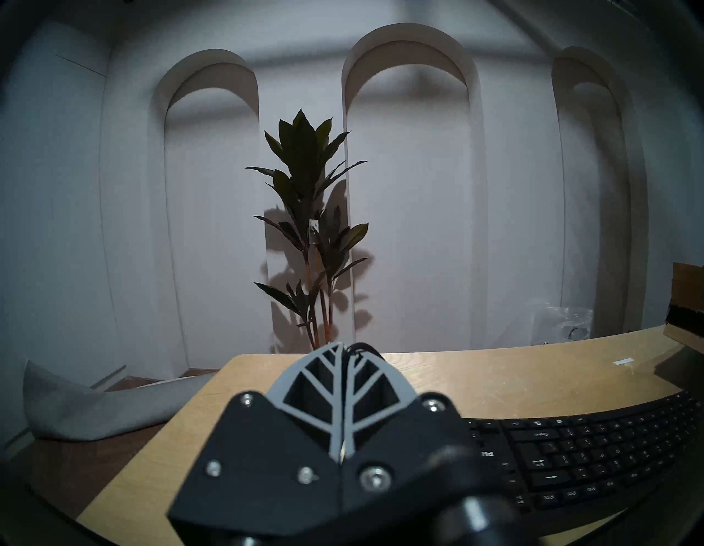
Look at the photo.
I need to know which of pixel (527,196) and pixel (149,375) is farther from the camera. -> pixel (149,375)
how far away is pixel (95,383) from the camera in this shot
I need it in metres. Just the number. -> 1.51
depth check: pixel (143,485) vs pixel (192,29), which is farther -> pixel (192,29)
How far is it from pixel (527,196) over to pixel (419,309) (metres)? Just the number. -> 0.95
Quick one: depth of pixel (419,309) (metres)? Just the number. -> 1.77
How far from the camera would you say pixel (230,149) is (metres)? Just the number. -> 1.70
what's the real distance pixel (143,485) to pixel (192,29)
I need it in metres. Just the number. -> 2.33
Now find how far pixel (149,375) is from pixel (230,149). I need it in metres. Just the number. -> 1.75
